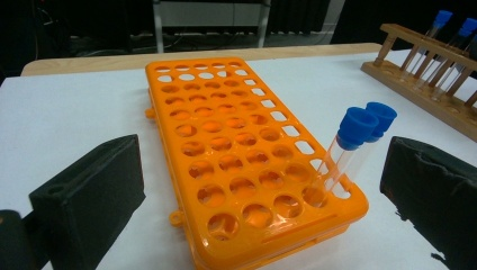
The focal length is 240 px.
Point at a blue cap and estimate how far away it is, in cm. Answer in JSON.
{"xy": [360, 122], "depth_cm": 11.9}
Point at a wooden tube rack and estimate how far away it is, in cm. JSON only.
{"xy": [456, 111], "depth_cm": 36.1}
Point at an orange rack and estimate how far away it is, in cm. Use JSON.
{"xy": [242, 151], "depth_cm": 19.3}
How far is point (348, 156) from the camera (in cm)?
13.9
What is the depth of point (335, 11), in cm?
254.4
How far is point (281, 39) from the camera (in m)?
2.341
